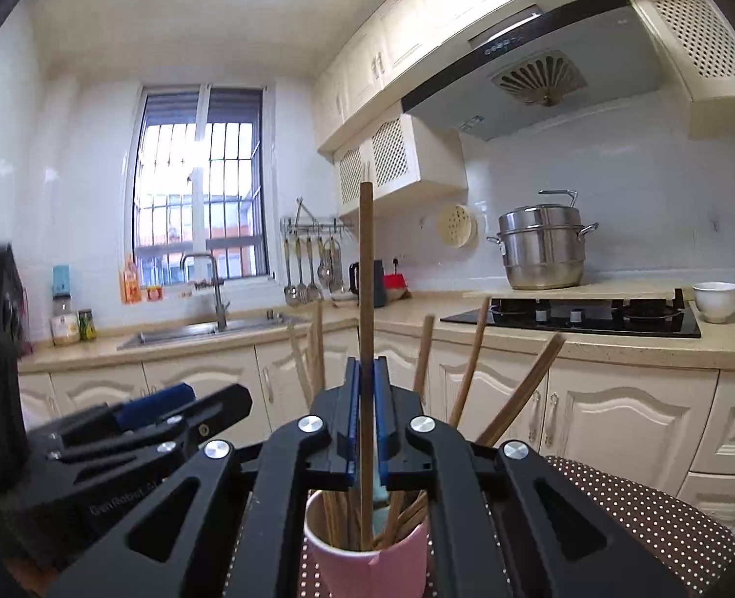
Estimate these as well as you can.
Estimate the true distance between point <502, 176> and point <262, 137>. 1.41 m.
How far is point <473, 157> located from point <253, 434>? 1.53 m.
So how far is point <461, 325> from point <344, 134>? 1.28 m.
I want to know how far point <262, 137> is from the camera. 1.60 m.
